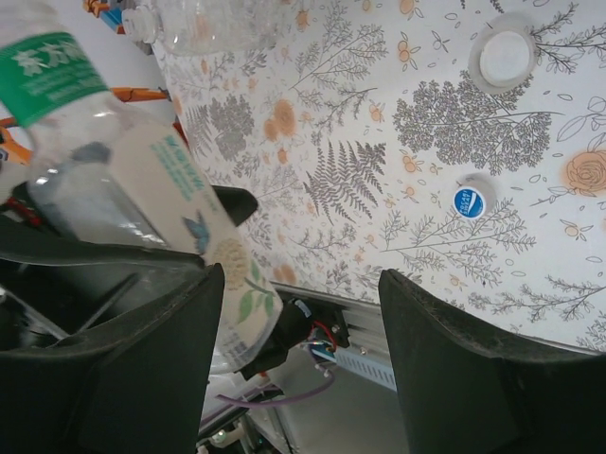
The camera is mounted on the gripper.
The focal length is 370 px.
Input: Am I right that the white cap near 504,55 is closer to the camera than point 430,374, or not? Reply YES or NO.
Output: NO.
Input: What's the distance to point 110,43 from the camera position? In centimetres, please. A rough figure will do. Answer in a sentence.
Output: That's 76 centimetres.
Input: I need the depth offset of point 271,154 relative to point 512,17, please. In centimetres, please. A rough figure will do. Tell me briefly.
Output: Close to 29 centimetres.
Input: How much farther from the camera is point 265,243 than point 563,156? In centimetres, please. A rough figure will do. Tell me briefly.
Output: 41 centimetres more distance.
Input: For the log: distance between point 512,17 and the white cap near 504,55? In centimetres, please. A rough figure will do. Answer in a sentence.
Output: The distance is about 2 centimetres.
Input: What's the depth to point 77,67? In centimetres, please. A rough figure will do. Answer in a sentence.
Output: It's 15 centimetres away.
